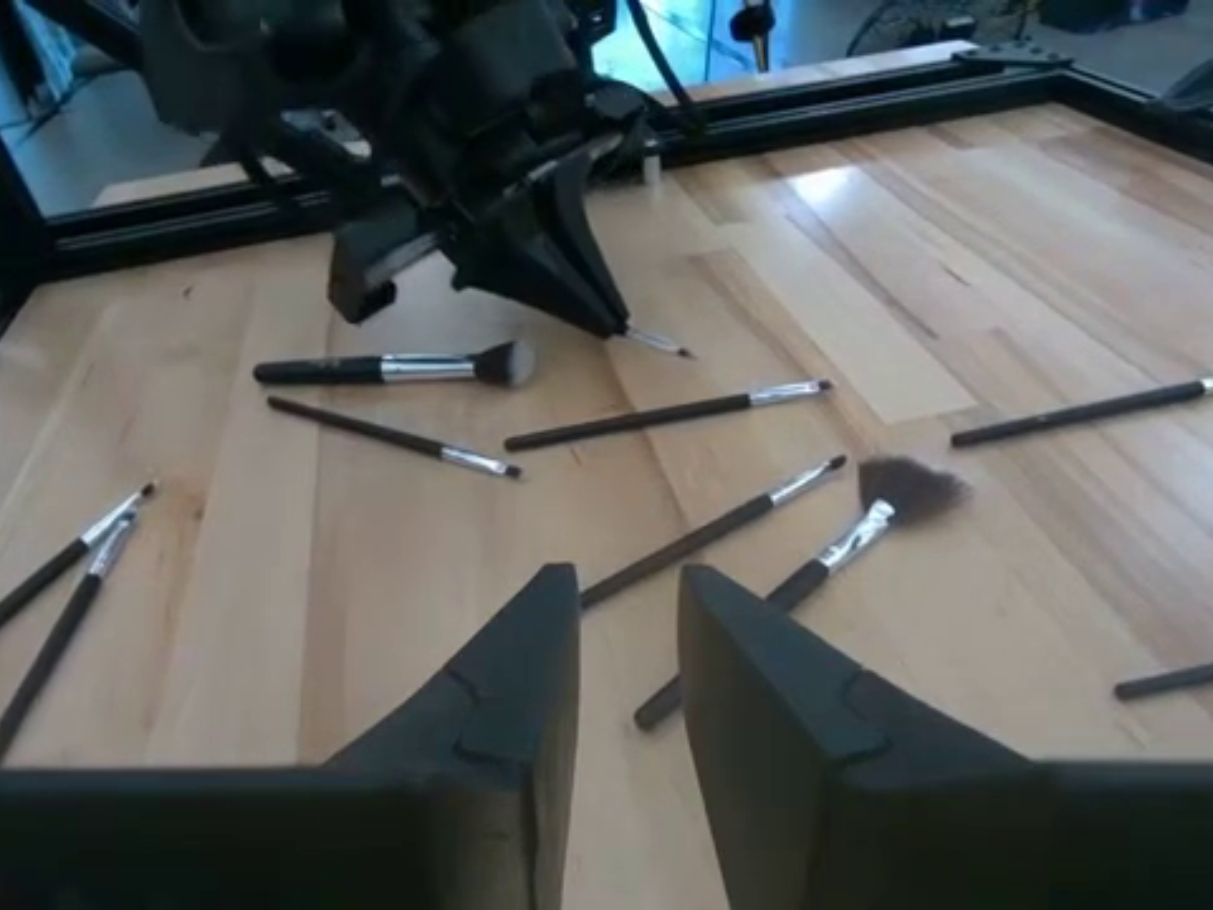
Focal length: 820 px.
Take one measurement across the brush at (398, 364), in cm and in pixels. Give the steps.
Real span ≈ 14.2 cm
Endpoints: (256, 364), (534, 364)
Span in the image = 534 - 256 = 278 px
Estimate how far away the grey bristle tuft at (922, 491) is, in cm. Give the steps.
Real span ≈ 3.7 cm
Endpoints: (860, 491), (966, 491)
Span in the image = 966 - 860 = 106 px
Distance = focal length × real span / span in the image = 820 × 3.7 / 106 = 28.6 cm
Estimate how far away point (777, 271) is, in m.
0.436
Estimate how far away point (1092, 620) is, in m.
0.247
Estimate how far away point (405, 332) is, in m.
0.428
